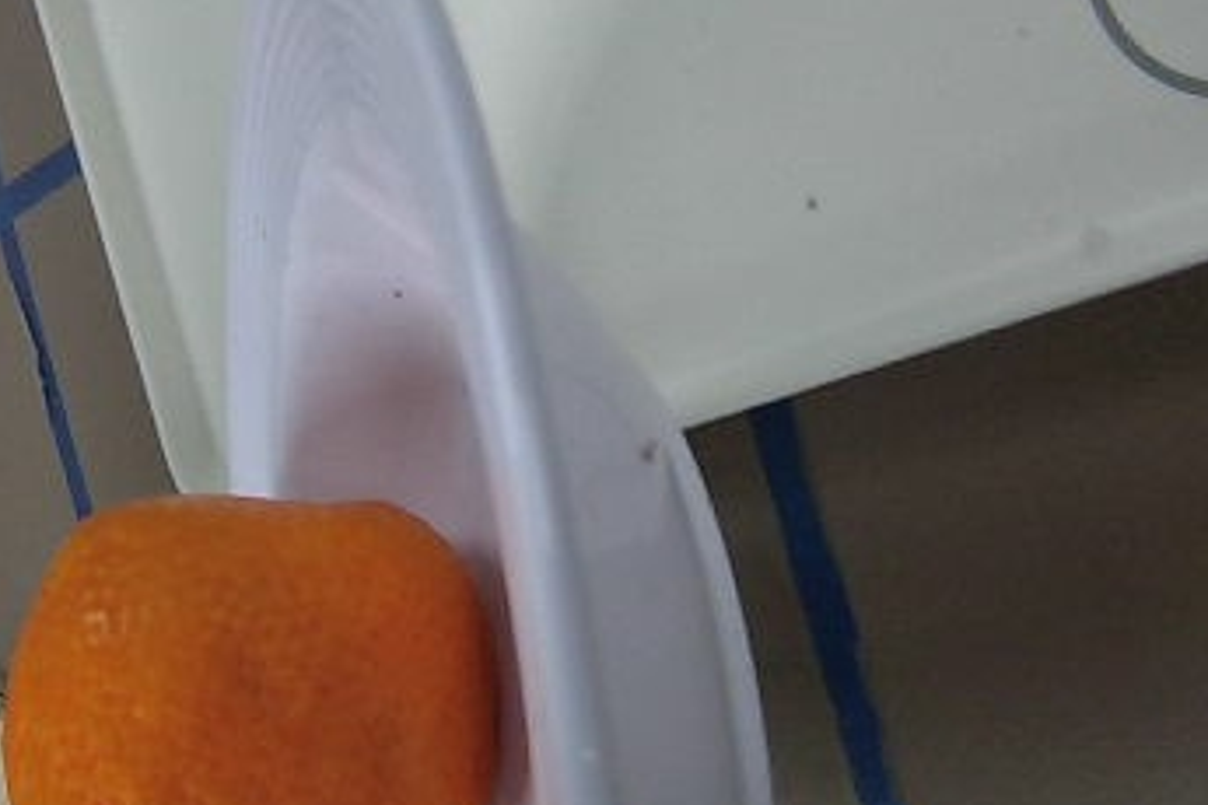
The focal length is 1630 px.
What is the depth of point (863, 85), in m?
0.268
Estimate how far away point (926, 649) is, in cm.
27.5
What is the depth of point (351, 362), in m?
0.239
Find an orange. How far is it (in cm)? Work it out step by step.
Position in the image: (250, 687)
Endpoints: (5, 738), (491, 738)
Apparent span = 491 − 5 = 486 px
True span ≈ 5.6 cm
Distance from the camera = focal length × true span ÷ apparent span = 1630 × 5.6 ÷ 486 = 18.8 cm
